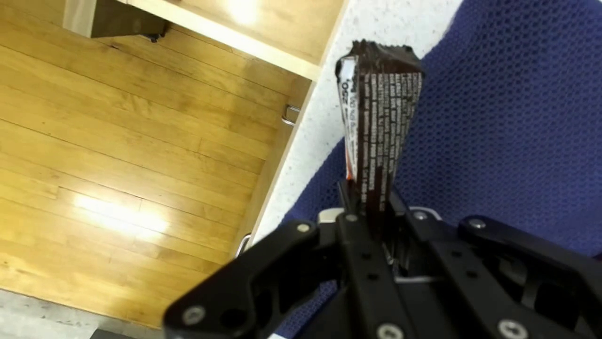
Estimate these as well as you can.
Input: How far off is the brown wrapped bar @ (383, 122) from whoever took this picture?
Output: 12.8 cm.
Input: How far is the point at (584, 96) from where the picture was taken?
Output: 22.7 cm.
Input: Depth estimate for the point at (516, 238), please.
Output: 11.0 cm.
Input: What depth does the camera see the point at (413, 265) at?
Output: 12.0 cm.
Input: What depth does the camera see the point at (548, 28) at?
Output: 21.1 cm.
